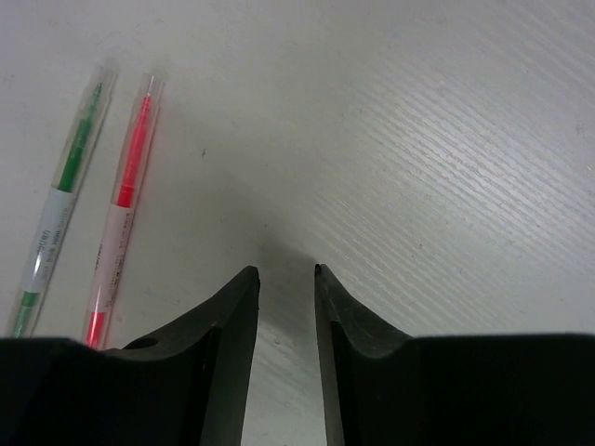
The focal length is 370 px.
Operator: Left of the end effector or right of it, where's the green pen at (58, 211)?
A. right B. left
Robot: B. left
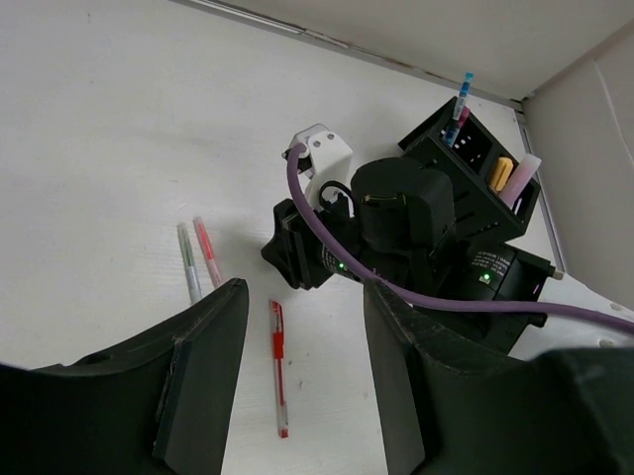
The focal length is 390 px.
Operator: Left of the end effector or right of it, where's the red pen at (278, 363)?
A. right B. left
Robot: B. left
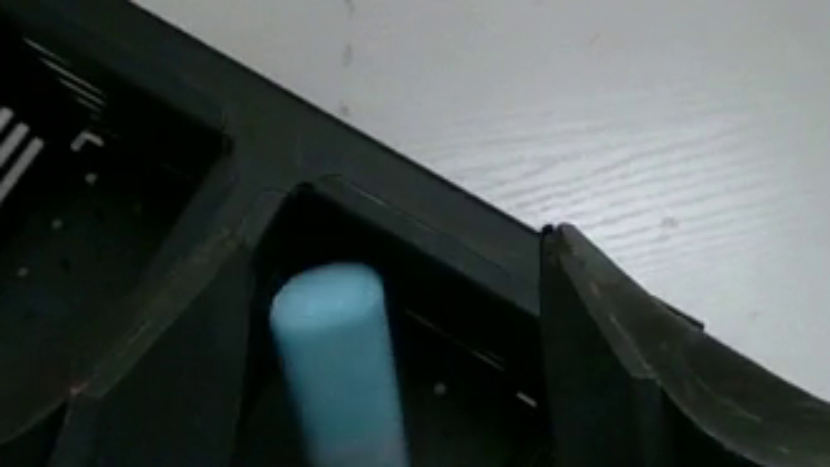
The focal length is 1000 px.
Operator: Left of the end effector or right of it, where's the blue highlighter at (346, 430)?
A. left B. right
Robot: A. left
